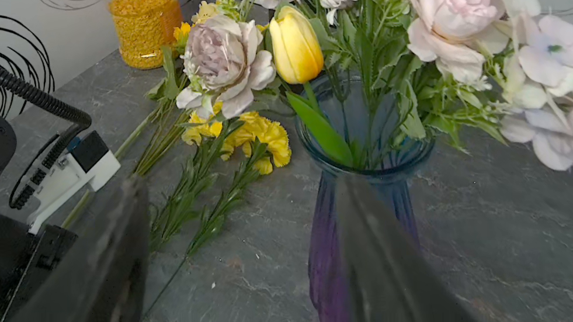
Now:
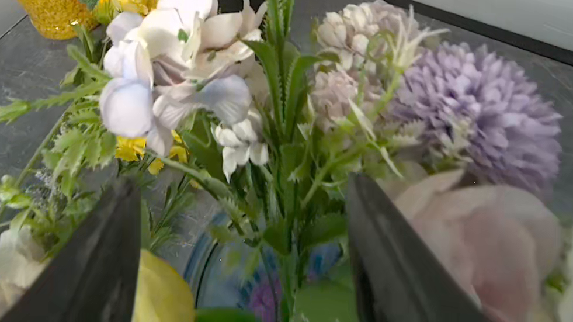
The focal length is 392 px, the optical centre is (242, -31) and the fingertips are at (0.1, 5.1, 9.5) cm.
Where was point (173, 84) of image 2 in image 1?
out of view
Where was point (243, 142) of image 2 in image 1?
[342, 0]
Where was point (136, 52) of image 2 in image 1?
out of view
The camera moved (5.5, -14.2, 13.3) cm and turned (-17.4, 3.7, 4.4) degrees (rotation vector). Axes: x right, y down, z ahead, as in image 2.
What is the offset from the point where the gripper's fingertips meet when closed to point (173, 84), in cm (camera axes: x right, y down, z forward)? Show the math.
Same point in image 1: out of view, so can't triangulate
Depth by eye ~ 15.6 cm
Right of the camera ~ -2.7 cm
Down from the camera ~ 4.3 cm
From the fingertips = (right, down, depth) - fingertips = (-2.7, 4.3, 15.6) - (0.1, 5.1, 9.5) = (-2.8, -0.8, 6.1) cm
Between the fingers? no
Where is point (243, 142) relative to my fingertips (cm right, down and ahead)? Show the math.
Same point in image 1: (342, 0)
Lens distortion: small
With the camera's turn undone = (342, 0) rotated by (17.4, -3.7, -4.4) degrees = (315, -127)
Shift in y = -127 - 142 = -269 px
Pixels from centre = -127 - (-31) = -96 px
Depth = (focal length * move down - pixels from centre * move ahead) / shift = (392 * (-14.2) - (-96) * 13.3) / (-269) = (-5566.4 - (-1276.8)) / (-269) = -4289.6 / (-269) = 15.9 cm
Right of the camera ~ 0.1 cm
Down from the camera ~ 6.5 cm
From the fingertips = (right, down, depth) - fingertips = (0.1, 6.5, 15.9) - (0.1, 5.1, 9.5) = (0.0, 1.4, 6.4) cm
Between the fingers? no
